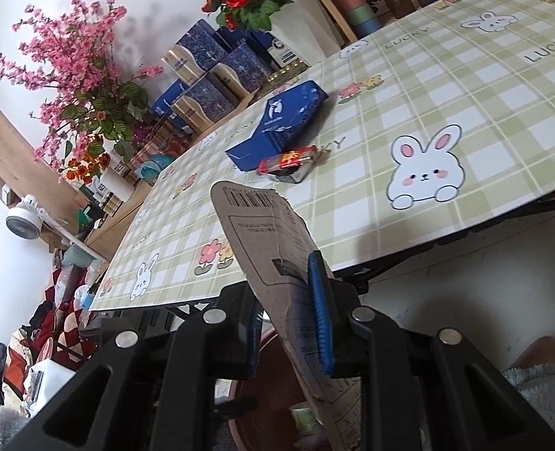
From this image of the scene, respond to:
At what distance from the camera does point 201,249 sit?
0.40m

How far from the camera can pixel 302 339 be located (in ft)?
0.31

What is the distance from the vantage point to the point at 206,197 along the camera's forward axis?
0.50 meters

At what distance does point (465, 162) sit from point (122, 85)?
1316 millimetres

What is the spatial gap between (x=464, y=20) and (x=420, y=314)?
2.047 ft

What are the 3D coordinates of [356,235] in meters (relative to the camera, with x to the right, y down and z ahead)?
(0.066, 0.009, 0.233)

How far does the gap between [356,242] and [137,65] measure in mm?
1310

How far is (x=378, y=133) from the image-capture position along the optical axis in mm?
291

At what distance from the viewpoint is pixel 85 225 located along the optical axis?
172.2cm

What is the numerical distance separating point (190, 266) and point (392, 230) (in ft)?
0.92

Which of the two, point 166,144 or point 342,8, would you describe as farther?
point 166,144

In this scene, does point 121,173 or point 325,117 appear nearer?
point 325,117

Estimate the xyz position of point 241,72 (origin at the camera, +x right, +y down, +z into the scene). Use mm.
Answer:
(-128, -523, 878)

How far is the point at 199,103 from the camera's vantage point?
94.3 cm

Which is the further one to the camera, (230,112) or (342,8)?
(230,112)

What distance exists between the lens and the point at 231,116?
0.91 m

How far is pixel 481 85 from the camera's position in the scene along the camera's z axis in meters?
0.22

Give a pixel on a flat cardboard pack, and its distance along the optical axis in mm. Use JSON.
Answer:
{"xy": [268, 237], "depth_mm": 114}
